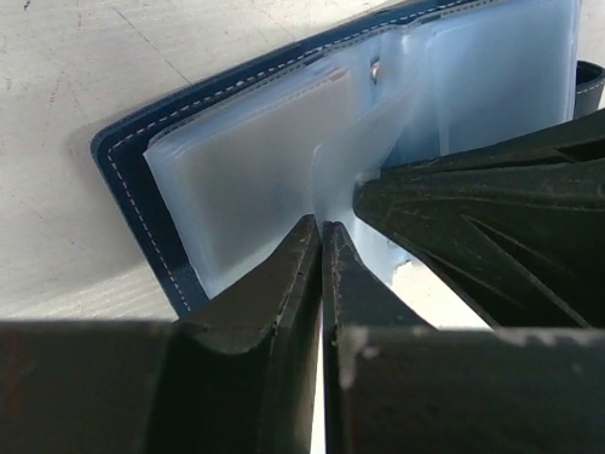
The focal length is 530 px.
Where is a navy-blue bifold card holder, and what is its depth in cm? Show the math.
Pixel: (438, 78)
Edges: (138, 240), (575, 70)
Size in the image = √((575 - 138)² + (240 - 70)²) = 469 px
True size ≈ 14.8 cm
Distance from the camera = focal length · true size / size in the image = 530 · 14.8 / 469 = 16.7 cm
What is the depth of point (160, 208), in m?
0.135
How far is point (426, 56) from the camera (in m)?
0.155
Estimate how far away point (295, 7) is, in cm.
13.3
